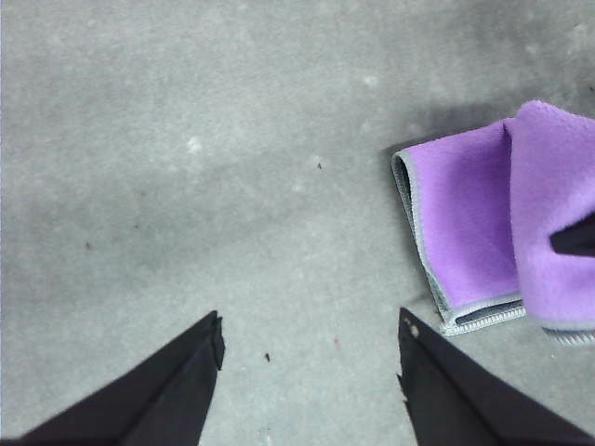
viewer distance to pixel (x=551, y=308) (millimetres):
211
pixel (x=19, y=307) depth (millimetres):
242
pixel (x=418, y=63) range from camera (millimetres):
300
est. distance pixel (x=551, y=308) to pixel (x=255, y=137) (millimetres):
195
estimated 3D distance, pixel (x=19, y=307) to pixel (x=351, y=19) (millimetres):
278
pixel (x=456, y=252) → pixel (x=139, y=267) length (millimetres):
199
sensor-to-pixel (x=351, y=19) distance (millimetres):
296
